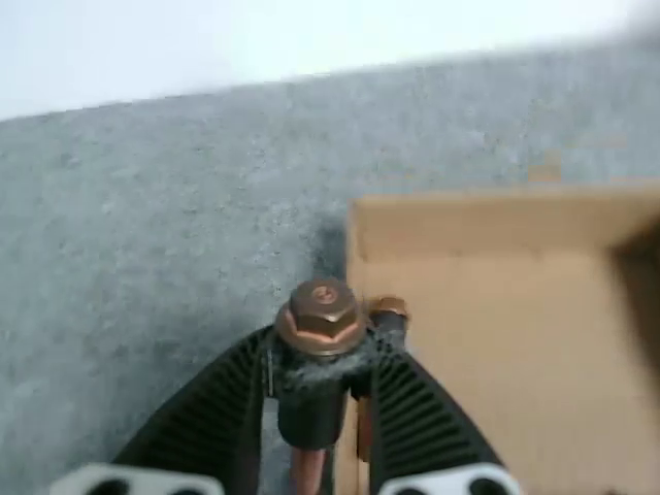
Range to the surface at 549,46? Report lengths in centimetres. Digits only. 35
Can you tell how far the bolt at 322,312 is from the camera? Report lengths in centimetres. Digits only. 10
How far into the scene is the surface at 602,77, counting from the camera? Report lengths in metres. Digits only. 0.32
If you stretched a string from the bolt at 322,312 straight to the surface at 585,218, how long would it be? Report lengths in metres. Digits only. 0.17
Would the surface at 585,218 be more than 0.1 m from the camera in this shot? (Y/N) Y.
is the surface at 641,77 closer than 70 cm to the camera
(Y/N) Y.
